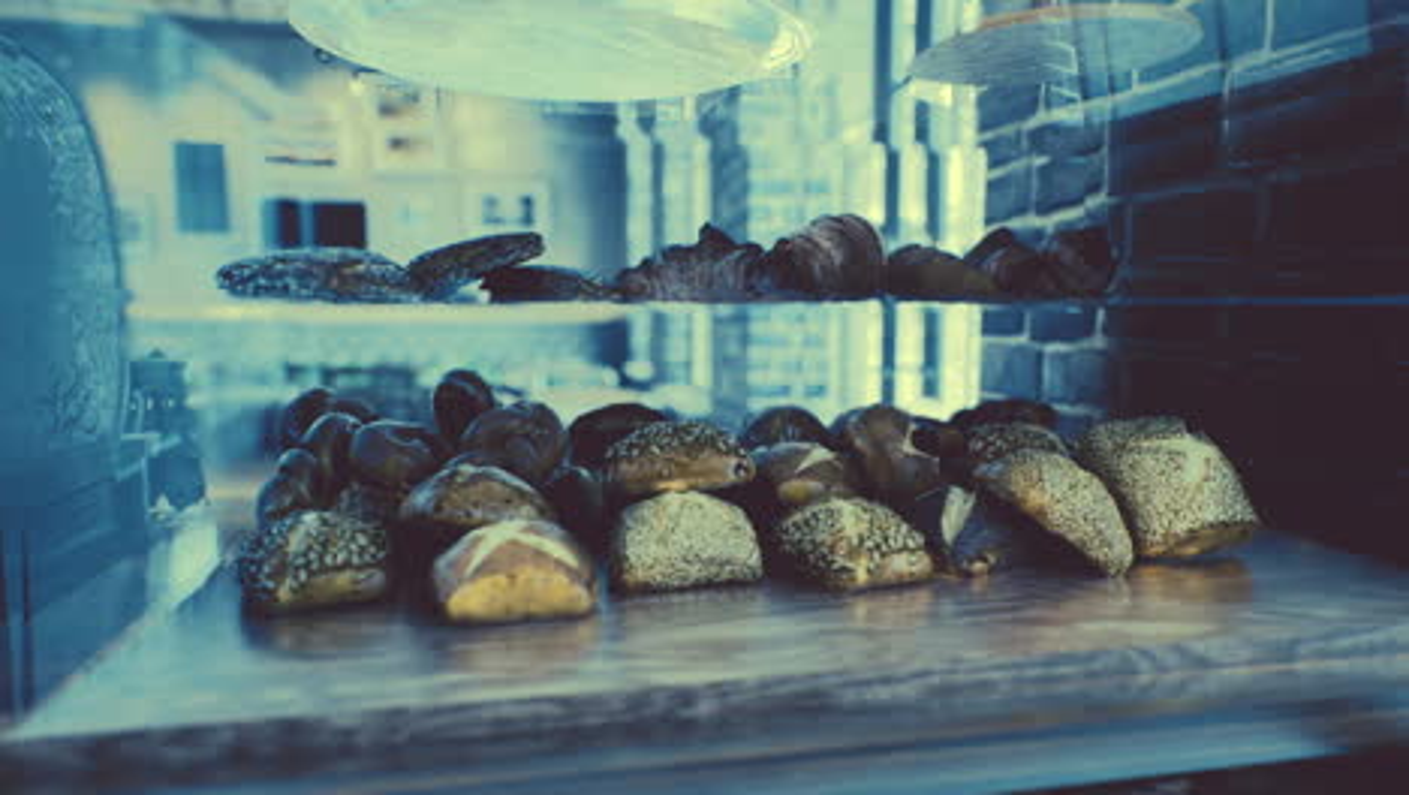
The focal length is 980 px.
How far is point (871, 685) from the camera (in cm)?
42.4
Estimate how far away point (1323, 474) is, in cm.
65.6
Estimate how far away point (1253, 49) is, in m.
0.67
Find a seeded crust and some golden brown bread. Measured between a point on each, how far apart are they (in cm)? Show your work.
Seeded crust: at (1169, 486), depth ≈ 56.9 cm
Golden brown bread: at (850, 546), depth ≈ 52.9 cm
Offset across the image ≈ 19.3 cm
Depth offset = 56.9 - 52.9 = 4.0 cm
Straight-line distance = sqrt(offset across the image^2 + depth offset^2) = sqrt(19.3^2 + 4.0^2) = 19.7 cm
